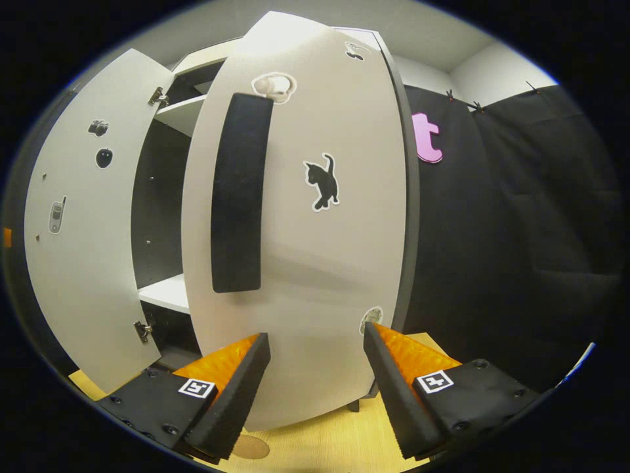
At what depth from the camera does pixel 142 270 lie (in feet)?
1.079

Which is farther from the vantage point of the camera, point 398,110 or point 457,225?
point 457,225

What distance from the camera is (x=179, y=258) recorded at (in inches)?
19.11

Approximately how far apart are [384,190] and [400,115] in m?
0.169

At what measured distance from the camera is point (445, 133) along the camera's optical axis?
774 mm

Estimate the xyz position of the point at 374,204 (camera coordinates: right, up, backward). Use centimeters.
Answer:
(7.3, 4.4, -24.7)

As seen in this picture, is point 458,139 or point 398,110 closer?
point 398,110

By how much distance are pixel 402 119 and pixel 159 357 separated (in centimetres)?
75.1

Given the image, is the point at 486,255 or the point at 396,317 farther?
the point at 486,255

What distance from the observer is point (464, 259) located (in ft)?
2.561

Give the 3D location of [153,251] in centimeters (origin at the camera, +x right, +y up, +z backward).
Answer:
(-36.9, -3.7, -37.6)

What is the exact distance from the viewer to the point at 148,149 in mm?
319

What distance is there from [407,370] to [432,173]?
94.2 cm

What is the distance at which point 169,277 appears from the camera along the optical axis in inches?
16.97

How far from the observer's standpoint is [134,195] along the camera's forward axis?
0.301m

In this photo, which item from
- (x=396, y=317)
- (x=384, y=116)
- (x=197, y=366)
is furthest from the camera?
(x=396, y=317)

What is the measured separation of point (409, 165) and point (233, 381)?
0.336 metres

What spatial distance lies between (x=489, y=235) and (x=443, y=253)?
0.994ft

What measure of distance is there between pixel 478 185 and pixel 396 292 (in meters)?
0.904

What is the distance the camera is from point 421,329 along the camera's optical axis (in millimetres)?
811

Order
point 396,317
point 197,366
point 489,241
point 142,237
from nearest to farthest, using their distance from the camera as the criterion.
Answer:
point 197,366, point 396,317, point 142,237, point 489,241

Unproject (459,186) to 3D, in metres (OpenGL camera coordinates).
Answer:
(0.668, 0.263, -0.776)

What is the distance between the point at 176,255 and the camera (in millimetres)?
469
